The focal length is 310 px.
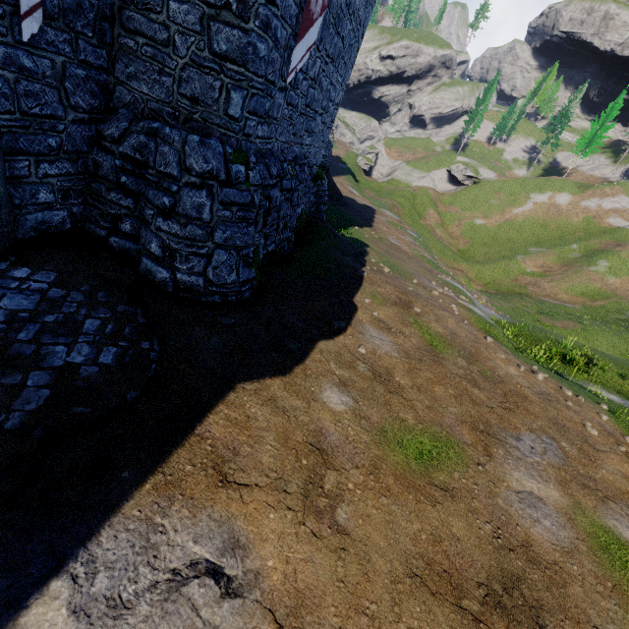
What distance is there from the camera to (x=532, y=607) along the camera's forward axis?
382 centimetres

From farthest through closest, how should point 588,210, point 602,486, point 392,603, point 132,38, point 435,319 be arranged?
1. point 588,210
2. point 435,319
3. point 602,486
4. point 132,38
5. point 392,603

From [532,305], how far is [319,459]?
4389 centimetres

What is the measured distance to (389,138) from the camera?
79188mm

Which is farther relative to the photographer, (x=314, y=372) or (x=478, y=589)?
(x=314, y=372)

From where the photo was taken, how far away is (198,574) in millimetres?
2850

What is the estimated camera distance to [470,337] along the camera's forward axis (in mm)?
9945

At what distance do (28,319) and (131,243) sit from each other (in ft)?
8.76

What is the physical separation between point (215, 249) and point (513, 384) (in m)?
8.16

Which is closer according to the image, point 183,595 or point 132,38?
point 183,595

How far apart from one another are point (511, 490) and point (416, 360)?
3103 millimetres

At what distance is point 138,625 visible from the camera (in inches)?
97.1

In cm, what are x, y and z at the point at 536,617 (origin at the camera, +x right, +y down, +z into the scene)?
(264, 361, 375)

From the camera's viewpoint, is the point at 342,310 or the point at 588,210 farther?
the point at 588,210

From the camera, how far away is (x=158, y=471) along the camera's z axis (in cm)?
344

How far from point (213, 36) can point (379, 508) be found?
26.1 ft

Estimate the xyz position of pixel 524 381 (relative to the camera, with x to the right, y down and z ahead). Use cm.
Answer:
(581, 186, 871)

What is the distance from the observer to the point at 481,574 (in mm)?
3922

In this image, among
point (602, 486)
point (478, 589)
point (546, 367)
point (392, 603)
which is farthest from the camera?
point (546, 367)

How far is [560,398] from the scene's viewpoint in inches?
343

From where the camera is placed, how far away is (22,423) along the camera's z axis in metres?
3.40

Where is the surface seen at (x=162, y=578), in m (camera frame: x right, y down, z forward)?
(-1.32, 2.30, 2.74)

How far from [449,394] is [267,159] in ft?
23.1
